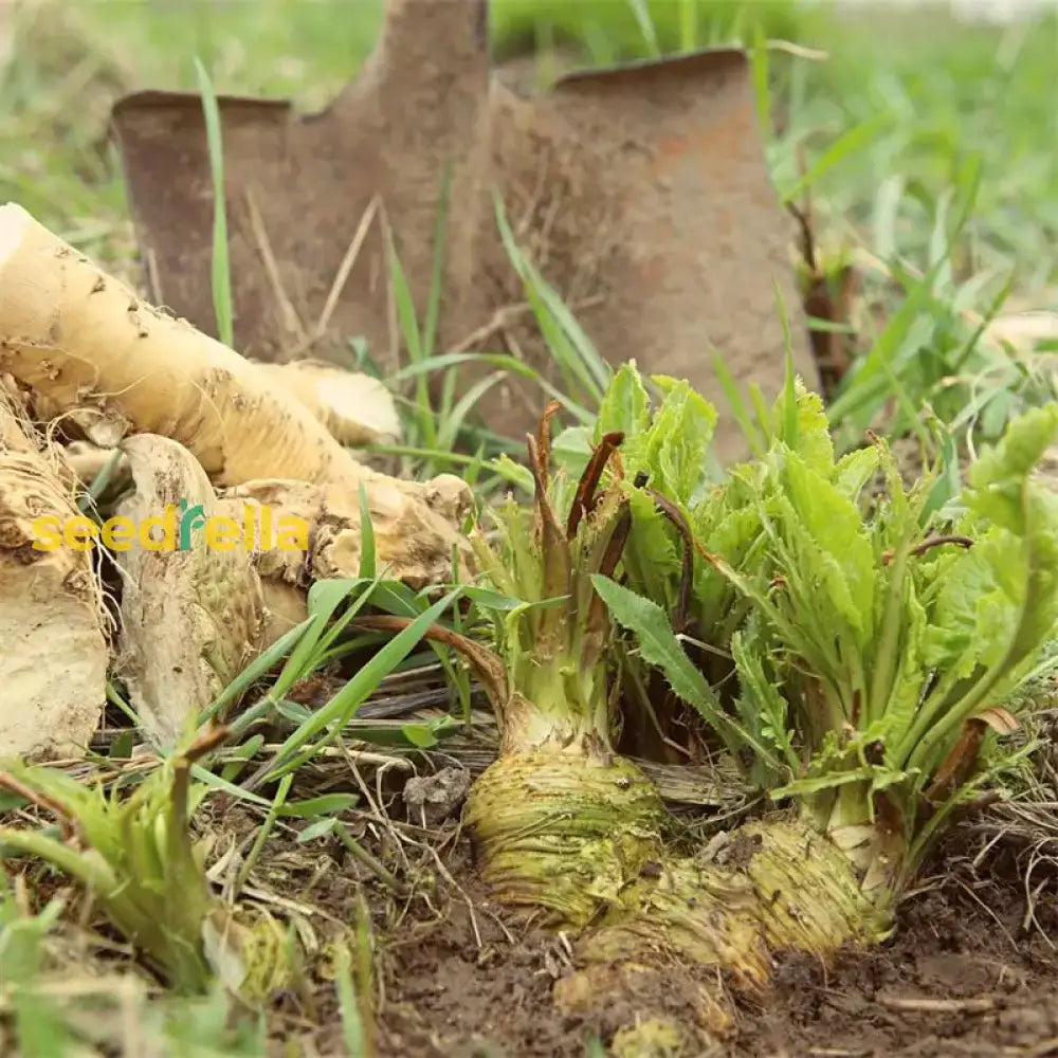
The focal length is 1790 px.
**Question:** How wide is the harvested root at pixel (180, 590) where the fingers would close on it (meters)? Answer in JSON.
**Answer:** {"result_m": 0.046}

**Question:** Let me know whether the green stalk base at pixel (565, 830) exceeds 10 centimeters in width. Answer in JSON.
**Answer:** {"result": false}

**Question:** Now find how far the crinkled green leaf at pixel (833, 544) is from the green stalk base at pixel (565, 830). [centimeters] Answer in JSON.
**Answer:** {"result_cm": 12.0}

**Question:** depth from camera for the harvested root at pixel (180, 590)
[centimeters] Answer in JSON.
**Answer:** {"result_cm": 60.4}

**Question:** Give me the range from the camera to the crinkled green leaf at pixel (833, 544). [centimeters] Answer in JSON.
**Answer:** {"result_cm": 54.6}

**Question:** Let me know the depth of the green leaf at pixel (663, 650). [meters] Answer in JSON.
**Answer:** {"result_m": 0.573}

